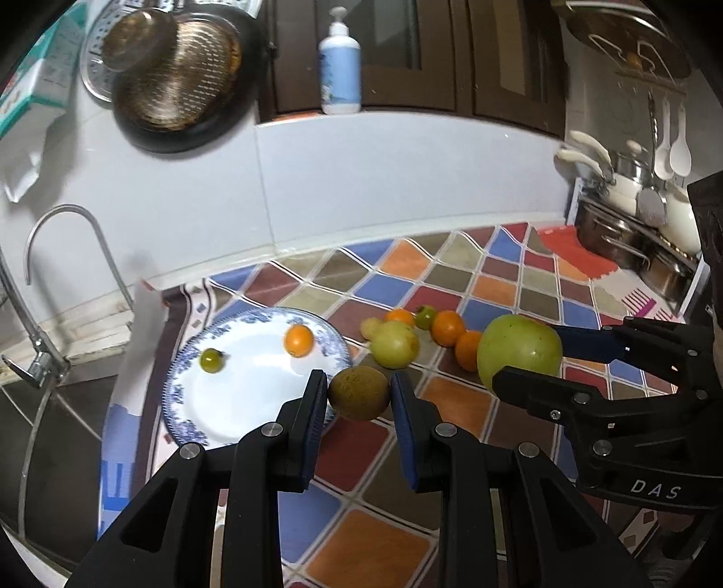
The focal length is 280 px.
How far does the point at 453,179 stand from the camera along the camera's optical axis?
44.1cm

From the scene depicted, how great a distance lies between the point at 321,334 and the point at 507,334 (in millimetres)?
224

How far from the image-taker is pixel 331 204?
410 millimetres

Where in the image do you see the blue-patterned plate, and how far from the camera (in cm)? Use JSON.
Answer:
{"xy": [181, 398], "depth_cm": 24.8}

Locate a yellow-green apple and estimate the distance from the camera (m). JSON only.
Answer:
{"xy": [394, 343], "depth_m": 0.264}

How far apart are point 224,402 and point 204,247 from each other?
25.1 cm

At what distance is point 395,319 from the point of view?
1.028ft

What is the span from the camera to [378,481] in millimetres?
193

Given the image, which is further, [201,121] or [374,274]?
[374,274]

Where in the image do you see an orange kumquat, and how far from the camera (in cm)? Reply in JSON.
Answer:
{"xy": [298, 340], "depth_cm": 29.3}

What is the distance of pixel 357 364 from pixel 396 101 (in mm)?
443

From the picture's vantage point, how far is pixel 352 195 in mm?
411

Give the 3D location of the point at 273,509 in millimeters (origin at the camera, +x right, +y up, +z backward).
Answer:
(-21, -50, -53)

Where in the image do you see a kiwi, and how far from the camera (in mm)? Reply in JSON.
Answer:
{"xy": [358, 392], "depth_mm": 115}

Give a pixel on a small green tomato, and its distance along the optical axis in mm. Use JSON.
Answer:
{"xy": [211, 361], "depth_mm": 277}

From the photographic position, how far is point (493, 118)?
0.445m

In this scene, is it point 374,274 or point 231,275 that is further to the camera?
point 374,274

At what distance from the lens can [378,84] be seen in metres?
0.365

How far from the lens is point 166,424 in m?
0.213

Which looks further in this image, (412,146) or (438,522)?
(412,146)

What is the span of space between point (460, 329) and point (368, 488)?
0.618ft

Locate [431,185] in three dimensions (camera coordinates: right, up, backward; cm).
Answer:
(12.7, 21.1, -43.8)
